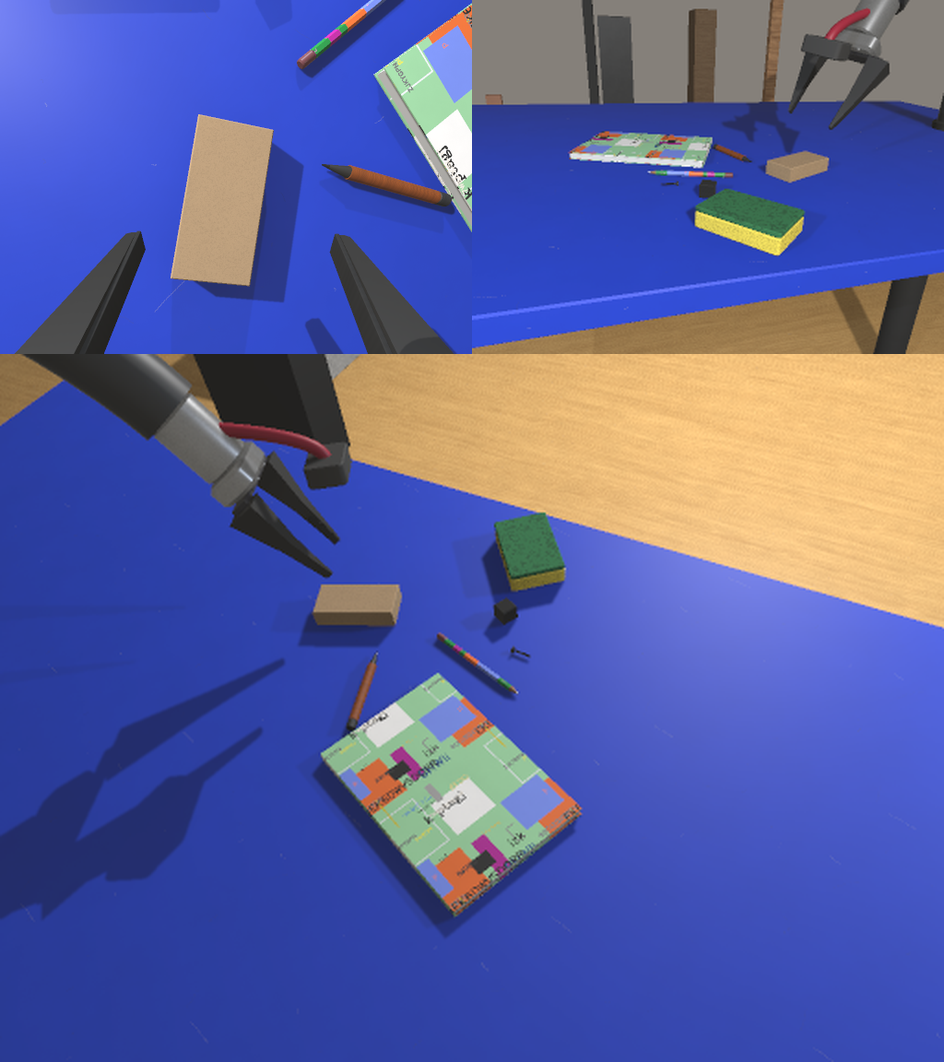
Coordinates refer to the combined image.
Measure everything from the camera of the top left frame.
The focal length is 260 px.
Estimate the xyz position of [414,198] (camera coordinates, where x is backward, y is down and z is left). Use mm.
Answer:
(-201, 16, -137)

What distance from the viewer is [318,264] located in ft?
0.63

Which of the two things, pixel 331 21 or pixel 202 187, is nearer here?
pixel 202 187

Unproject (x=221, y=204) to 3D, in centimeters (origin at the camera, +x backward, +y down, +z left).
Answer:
(-15.7, 1.6, 0.9)

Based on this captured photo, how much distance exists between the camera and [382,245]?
0.664ft

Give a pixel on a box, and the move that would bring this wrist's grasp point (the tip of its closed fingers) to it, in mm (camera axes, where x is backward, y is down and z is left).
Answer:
(222, 202), offset (-62, -8, 9)

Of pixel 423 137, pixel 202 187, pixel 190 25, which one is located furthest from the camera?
pixel 423 137

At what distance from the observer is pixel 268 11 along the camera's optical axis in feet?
0.62

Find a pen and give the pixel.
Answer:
(391, 184)

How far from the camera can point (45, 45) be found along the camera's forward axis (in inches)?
6.38

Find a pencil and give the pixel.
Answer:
(338, 33)

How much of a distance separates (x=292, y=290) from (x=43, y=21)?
0.24m

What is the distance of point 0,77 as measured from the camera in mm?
157

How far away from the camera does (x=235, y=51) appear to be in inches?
7.26

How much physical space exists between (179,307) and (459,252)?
0.23 metres

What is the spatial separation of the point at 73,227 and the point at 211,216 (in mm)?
87

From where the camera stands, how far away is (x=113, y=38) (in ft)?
0.56

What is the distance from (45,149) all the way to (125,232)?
70 millimetres

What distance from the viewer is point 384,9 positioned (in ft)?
0.68

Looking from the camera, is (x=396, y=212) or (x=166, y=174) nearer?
(x=166, y=174)
